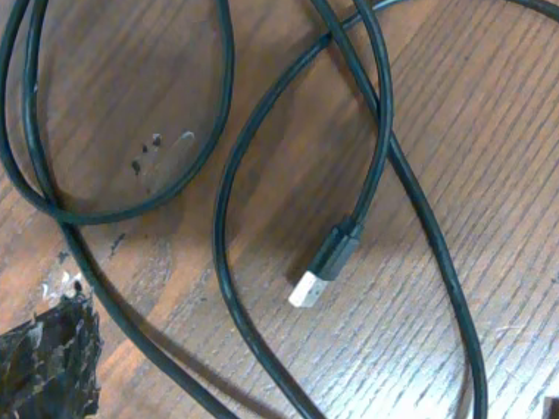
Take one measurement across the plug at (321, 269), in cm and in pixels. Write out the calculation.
Actual span ≈ 3.4 cm
Edge pixels: (297, 306), (355, 222)
Apparent span = sqrt((355 - 297)^2 + (306 - 222)^2) = 102 px
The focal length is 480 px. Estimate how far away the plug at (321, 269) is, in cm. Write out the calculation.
Depth = focal length * actual span / apparent span = 480 * 3.4 / 102 = 16.0 cm
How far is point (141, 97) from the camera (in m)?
0.182
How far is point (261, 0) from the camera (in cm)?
18.5
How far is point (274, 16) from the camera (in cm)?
18.4
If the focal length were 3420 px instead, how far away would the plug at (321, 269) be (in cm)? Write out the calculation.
Depth = focal length * actual span / apparent span = 3420 * 3.4 / 102 = 114.0 cm
